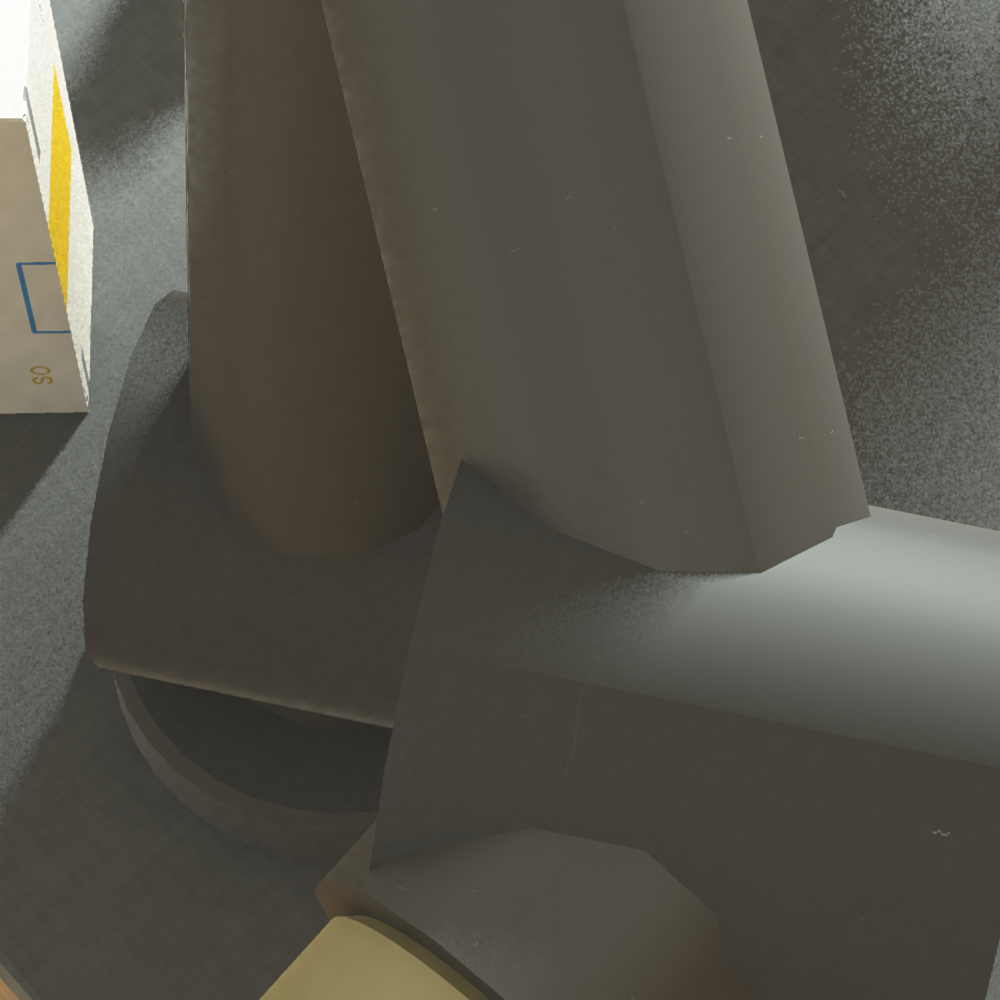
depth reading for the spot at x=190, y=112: 86.5 cm
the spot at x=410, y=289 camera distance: 69.8 cm
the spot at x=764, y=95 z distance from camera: 70.0 cm
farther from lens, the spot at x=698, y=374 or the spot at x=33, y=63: the spot at x=33, y=63
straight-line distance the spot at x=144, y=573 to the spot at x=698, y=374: 32.2 cm
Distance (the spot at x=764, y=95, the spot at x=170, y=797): 43.0 cm
